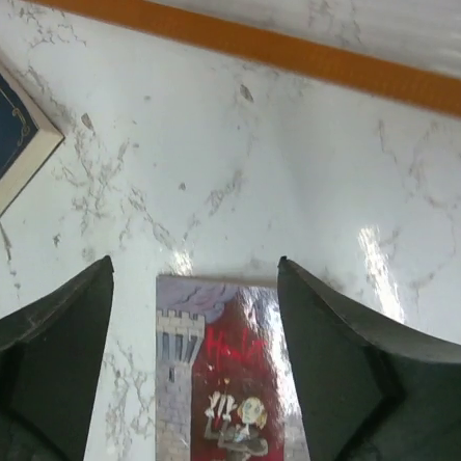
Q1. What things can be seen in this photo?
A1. A book with a skeleton and a tower on its cover, part of a dark blue book, an orange-brown strip, a white marbled surface and the two dark gripper fingers.

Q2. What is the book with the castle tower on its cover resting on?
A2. a white marbled surface

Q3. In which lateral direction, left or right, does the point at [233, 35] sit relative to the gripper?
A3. Right.

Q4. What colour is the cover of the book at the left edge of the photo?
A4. dark blue

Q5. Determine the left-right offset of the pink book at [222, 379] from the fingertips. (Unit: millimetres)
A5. 19 mm right.

